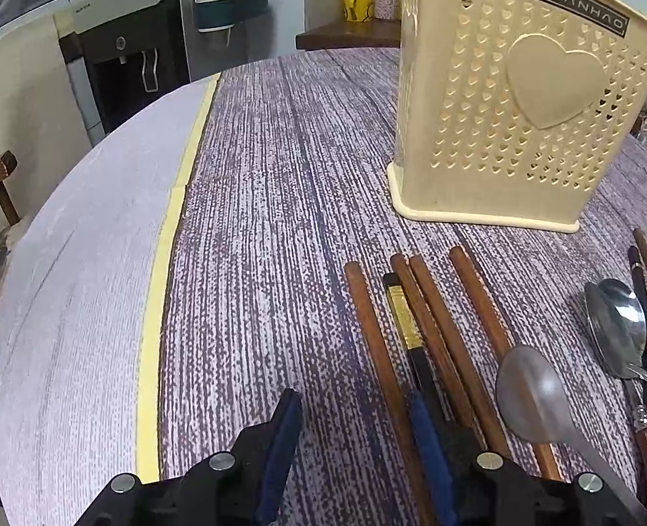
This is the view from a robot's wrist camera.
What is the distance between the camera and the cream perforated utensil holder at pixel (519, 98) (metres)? Around 0.131 metres.
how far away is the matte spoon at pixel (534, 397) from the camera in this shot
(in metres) About 0.109 metres.
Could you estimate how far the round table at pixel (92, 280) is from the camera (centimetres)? Around 17.5 centimetres.
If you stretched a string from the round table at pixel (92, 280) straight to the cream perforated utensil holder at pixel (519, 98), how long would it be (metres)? The distance is about 0.248 metres.
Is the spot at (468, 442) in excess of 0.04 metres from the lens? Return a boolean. True
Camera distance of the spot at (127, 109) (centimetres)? 71.5 centimetres or so.
